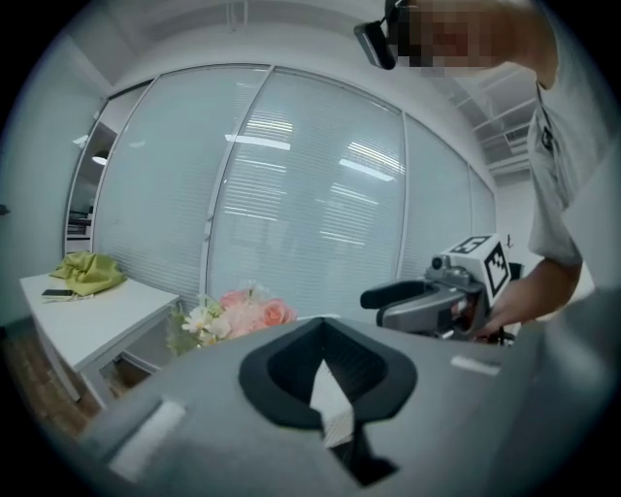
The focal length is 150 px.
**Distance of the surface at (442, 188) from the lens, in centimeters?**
Roughly 100.3 cm.

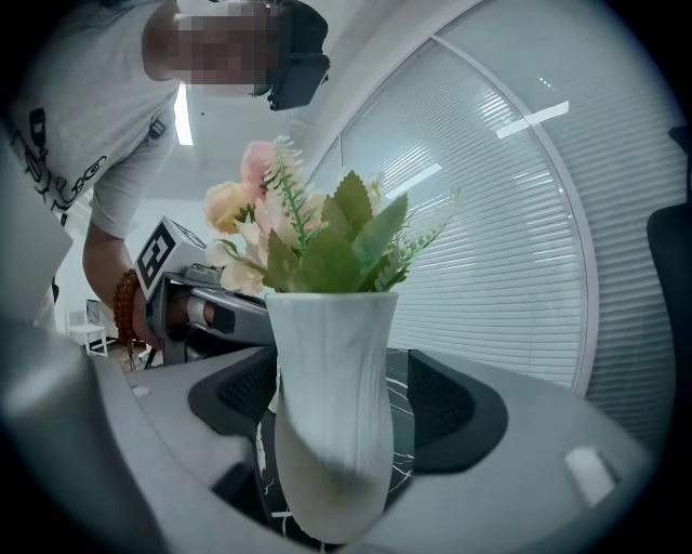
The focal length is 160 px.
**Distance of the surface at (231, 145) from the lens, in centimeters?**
Roughly 210.8 cm.

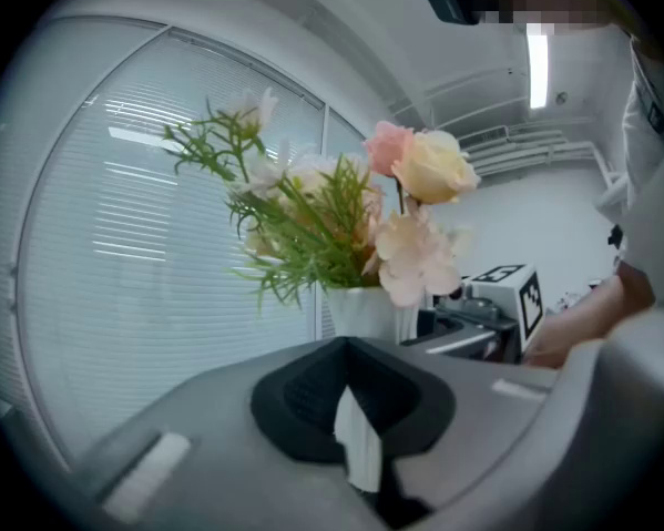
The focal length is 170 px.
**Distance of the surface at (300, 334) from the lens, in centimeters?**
Roughly 69.5 cm.

